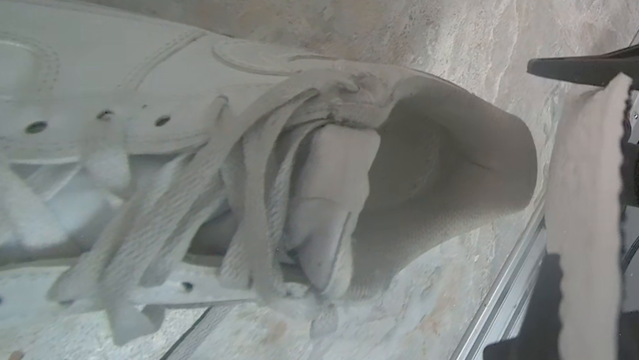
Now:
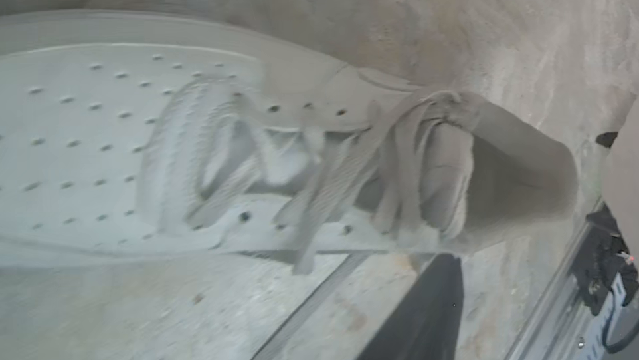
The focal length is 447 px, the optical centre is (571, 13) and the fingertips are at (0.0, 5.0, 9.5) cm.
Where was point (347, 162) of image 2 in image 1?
[167, 199]
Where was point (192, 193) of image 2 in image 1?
out of view
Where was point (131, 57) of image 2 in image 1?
out of view
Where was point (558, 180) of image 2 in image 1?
[513, 161]
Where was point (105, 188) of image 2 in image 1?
out of view
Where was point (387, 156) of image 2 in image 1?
[234, 184]
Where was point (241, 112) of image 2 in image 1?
out of view
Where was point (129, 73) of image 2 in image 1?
out of view
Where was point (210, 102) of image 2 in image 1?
out of view
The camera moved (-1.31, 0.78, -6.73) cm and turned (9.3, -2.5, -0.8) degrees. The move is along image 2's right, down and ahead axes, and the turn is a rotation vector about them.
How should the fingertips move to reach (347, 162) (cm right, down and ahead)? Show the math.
Same point in image 1: (167, 199)
Lens distortion: small
Without the rotation = (167, 199) rotated by (-9.3, 2.5, 0.8) degrees = (167, 275)
Parallax in x = 167 - 347 = -180 px
Pixels from centre = 167 - 571 = -404 px
Depth = (focal length * move right - pixels from centre * move ahead) / parallax = (447 * (-1.31) - (-404) * (-6.73)) / (-180) = (-585.57 - 2718.92) / (-180) = -3304.49 / (-180) = 18.4 cm
Right of the camera ≈ -9.2 cm
Down from the camera ≈ 5.7 cm
From the fingertips = (right, down, depth) - fingertips = (-9.2, 5.7, 18.4) - (0.0, 5.0, 9.5) = (-9.2, 0.7, 8.9) cm
Would closing now pinch that exact spot? no
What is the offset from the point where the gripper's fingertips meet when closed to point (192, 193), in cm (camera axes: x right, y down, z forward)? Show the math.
Same point in image 1: out of view, so can't triangulate
Estimated depth ≈ 15.9 cm
Right of the camera ≈ -13.5 cm
Down from the camera ≈ 6.0 cm
From the fingertips = (right, down, depth) - fingertips = (-13.5, 6.0, 15.9) - (0.0, 5.0, 9.5) = (-13.5, 1.0, 6.4) cm
Would closing now pinch that exact spot? no
